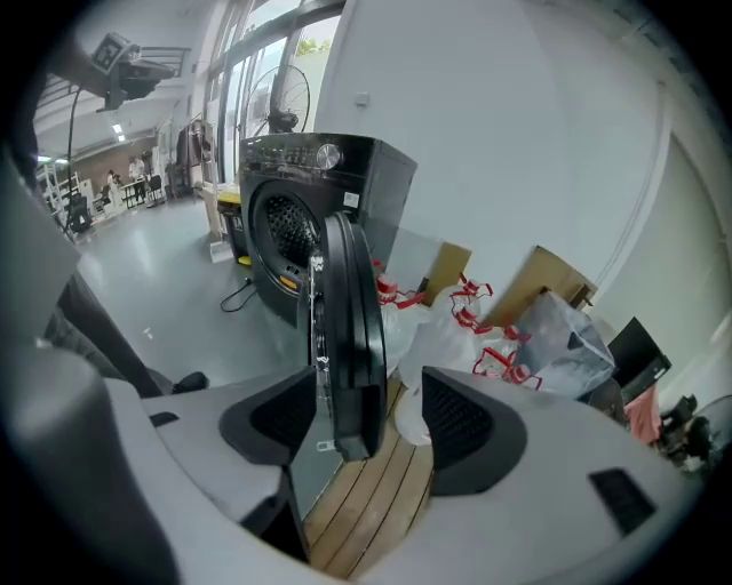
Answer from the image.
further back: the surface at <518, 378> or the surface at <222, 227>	surface at <222, 227>
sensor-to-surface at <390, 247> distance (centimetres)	90
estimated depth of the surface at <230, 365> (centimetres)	64
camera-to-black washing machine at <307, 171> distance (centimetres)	42
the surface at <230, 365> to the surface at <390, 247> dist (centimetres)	99
